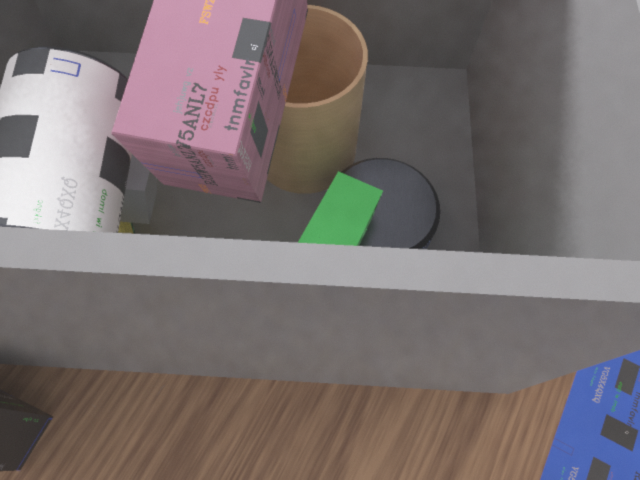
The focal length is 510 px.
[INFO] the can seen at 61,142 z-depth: 26.1 cm
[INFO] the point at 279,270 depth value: 15.7 cm
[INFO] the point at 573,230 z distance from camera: 24.4 cm
